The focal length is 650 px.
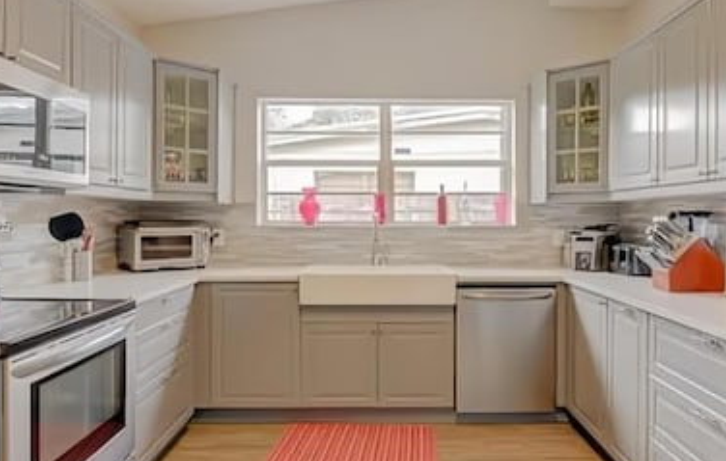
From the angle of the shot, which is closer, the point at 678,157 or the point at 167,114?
the point at 678,157

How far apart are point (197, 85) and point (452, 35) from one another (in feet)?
5.47

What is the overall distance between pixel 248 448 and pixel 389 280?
1149mm

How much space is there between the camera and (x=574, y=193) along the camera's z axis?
3917mm

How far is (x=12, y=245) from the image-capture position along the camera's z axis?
9.70 ft

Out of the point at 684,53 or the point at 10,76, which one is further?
the point at 684,53

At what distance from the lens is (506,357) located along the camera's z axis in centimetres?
367

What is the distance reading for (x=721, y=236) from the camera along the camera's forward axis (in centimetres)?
304

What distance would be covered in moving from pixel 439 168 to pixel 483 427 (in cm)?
171

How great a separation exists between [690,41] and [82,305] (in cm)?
272

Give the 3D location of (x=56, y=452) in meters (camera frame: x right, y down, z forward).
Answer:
(-0.92, 0.67, 2.02)

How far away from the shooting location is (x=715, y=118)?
2569 mm

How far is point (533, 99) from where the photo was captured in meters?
4.19

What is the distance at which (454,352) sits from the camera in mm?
3696

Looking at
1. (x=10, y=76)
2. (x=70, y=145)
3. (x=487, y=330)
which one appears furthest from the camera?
(x=487, y=330)

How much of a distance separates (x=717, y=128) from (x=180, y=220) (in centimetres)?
314

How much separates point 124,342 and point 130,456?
18.2 inches

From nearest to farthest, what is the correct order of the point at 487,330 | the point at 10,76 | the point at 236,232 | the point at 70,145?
the point at 10,76
the point at 70,145
the point at 487,330
the point at 236,232

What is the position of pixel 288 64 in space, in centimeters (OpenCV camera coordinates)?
(-48, -109, 429)

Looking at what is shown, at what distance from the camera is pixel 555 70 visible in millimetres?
3940

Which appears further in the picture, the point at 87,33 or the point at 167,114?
the point at 167,114

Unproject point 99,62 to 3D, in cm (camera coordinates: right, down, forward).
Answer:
(-121, -77, 305)

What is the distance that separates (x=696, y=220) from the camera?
10.6ft
